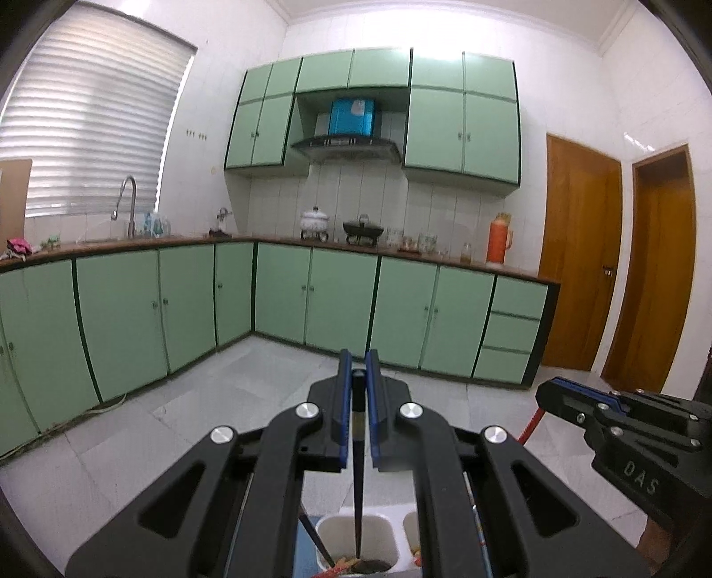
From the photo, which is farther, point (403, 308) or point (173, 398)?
point (403, 308)

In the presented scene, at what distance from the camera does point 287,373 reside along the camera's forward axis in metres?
1.609

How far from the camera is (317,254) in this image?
1802mm

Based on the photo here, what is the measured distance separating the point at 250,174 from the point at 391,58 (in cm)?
161.0

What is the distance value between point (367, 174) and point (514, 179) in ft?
3.900

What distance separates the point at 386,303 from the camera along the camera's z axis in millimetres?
1725

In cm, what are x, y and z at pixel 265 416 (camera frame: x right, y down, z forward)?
(-43.9, 59.7, 115.7)

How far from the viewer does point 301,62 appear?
5.405 feet

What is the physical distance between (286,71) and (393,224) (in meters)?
1.653

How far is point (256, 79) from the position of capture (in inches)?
70.06

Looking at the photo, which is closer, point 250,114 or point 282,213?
point 250,114

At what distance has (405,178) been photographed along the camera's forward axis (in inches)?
81.25

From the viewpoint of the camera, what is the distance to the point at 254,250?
1.927 m

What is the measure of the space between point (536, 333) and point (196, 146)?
2798mm

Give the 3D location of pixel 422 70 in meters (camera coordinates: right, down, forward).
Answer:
(0.460, -1.577, 1.434)

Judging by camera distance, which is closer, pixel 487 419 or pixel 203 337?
pixel 487 419

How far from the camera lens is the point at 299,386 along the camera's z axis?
4.839 feet

